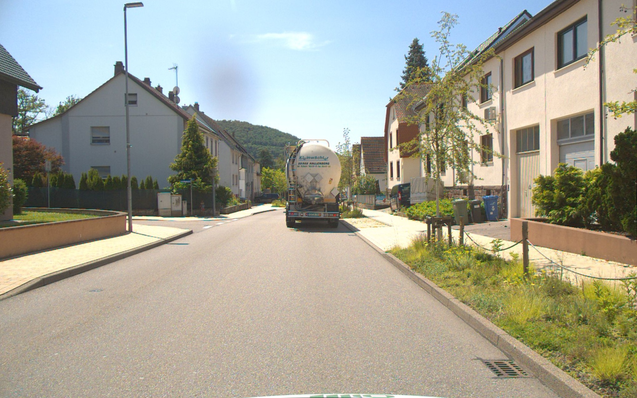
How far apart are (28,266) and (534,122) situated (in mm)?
17837

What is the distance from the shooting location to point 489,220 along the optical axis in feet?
77.3

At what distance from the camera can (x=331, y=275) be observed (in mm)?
10614

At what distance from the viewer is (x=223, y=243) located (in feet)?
56.5

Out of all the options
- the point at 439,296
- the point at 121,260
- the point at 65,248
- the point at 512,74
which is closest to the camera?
the point at 439,296

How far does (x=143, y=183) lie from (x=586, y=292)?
31799mm

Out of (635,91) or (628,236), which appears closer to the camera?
(628,236)

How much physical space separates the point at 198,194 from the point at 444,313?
3171cm

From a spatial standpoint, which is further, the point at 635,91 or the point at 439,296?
the point at 635,91

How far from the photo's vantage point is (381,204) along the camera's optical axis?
47869 millimetres

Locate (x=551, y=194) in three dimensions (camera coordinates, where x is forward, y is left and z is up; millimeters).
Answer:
(14255, -6066, 24)

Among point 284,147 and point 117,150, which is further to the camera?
point 117,150

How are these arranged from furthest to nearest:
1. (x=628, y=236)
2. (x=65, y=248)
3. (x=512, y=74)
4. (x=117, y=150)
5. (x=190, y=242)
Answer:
(x=117, y=150)
(x=512, y=74)
(x=190, y=242)
(x=65, y=248)
(x=628, y=236)

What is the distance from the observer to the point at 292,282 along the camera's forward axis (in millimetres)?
9596

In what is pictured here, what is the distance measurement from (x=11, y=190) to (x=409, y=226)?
15826 millimetres

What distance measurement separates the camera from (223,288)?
8.97 m

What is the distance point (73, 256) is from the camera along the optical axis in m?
12.5

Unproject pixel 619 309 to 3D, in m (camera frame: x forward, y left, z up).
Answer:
(6.21, -3.43, -1.26)

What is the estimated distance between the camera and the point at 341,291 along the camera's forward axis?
877 cm

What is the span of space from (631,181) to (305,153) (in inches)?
580

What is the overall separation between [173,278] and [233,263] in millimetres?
2299

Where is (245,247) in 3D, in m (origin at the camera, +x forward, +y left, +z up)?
(16.03, 2.35, -1.48)

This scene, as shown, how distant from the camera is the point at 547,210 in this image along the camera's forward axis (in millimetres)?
14369
